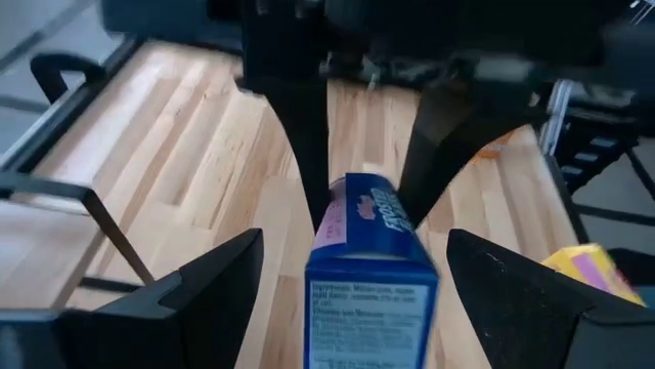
**Which is closer to the camera if you compare the spot at pixel (212,153) and the spot at pixel (301,334)?**
The spot at pixel (301,334).

**Which is closer to the camera if you compare the spot at pixel (284,21) and the spot at pixel (390,133)?**
The spot at pixel (284,21).

**Which is closer to the camera if you compare the spot at pixel (274,65) and the spot at pixel (388,161)?**
The spot at pixel (274,65).

**Could you estimate how far the spot at pixel (173,106) is from the camera (centimetres)?**
~50.9cm.

**Please determine how far apart the spot at pixel (173,106) and the spot at pixel (388,161) are. Measure in centimetres.**
~34.1cm.

**What distance is there between the spot at pixel (301,334) and the spot at pixel (274,65) (centimetres)?**
~30.1cm.

**The spot at pixel (390,133) and the spot at pixel (284,21): distance (centimetres)?**
~46.4cm.

